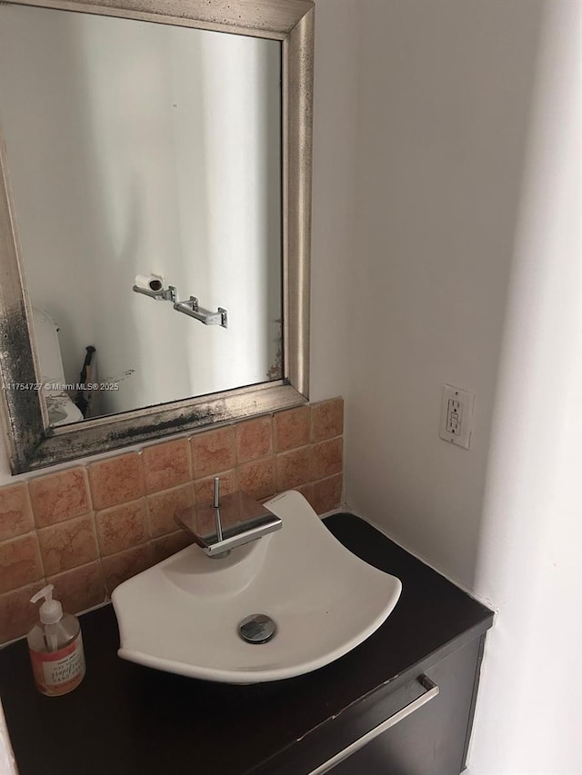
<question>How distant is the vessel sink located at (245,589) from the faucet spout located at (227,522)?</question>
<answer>0.13 meters</answer>
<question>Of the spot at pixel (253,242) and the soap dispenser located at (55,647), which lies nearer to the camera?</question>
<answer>the soap dispenser located at (55,647)</answer>
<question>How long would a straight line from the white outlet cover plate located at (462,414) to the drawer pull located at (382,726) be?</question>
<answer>0.50 meters</answer>
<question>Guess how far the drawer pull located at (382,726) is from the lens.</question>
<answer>1.27 meters</answer>
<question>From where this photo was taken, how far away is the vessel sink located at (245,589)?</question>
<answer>1.43 meters</answer>
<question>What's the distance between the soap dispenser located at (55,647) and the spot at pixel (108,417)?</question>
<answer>0.35 meters</answer>
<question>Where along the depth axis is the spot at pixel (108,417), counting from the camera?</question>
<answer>1.34 meters</answer>
